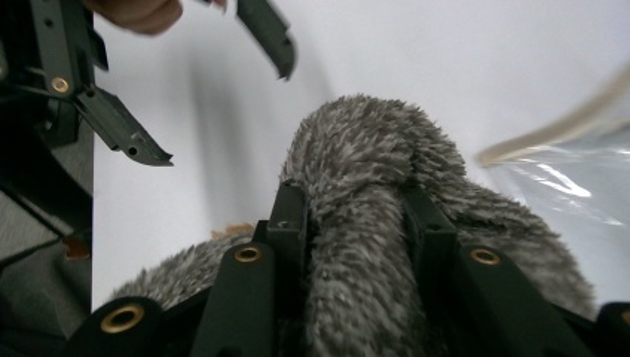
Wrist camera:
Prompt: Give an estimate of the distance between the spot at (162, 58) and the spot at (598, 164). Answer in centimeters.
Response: Approx. 37.0 cm

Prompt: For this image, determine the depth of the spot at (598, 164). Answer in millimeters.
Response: Approx. 231 mm

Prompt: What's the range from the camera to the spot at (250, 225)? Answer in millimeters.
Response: Approx. 228 mm

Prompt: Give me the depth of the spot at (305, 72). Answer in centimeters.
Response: Approx. 28.6 cm

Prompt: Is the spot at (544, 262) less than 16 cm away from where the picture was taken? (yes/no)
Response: Yes

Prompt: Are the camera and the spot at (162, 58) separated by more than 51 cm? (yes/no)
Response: No

